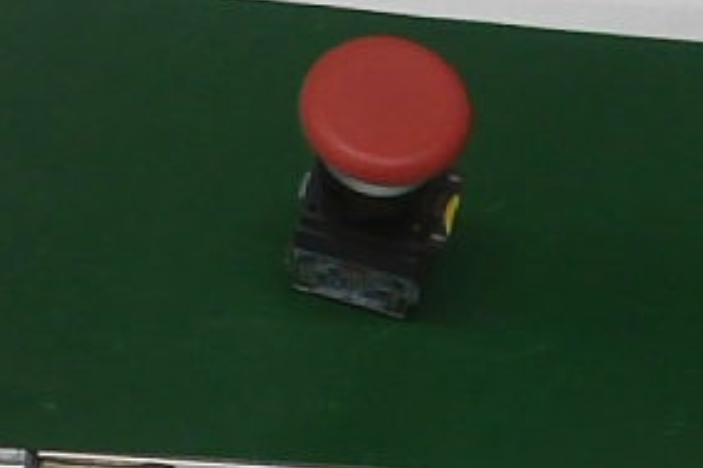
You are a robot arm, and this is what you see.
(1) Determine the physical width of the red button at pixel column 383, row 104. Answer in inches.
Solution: roughly 1.5 inches
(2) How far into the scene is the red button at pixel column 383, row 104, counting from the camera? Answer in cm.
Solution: 26.4 centimetres from the camera.
